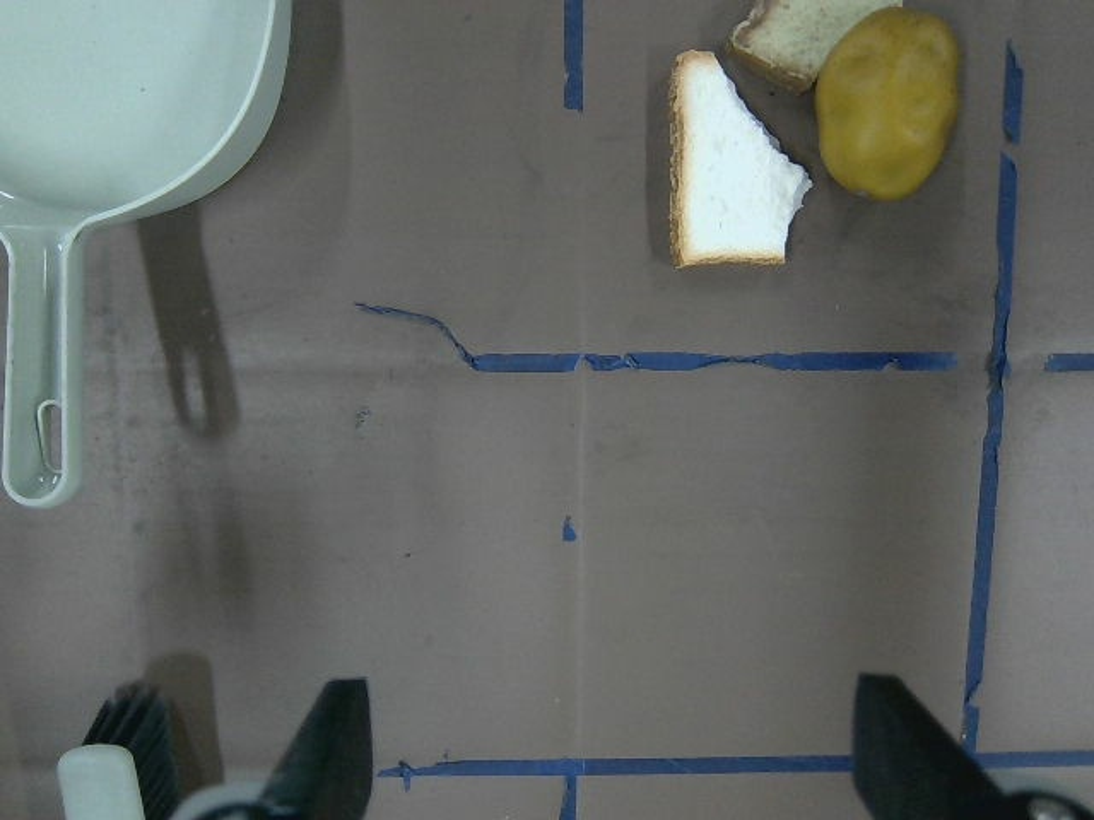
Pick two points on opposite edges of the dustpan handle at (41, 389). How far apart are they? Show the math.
Physical size: about 12.7 cm
Edge pixels: (41, 506), (43, 229)
Size in the image = sqrt((43 - 41)^2 + (506 - 229)^2) = 277 px
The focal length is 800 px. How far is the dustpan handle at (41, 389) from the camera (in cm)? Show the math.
Depth = focal length * physical size / size in the image = 800 * 12.7 / 277 = 36.7 cm
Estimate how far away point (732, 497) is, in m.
0.450
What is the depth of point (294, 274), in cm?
43.0
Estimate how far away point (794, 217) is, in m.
0.430
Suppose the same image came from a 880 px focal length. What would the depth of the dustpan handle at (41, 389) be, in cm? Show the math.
Depth = focal length * physical size / size in the image = 880 * 12.7 / 277 = 40.3 cm
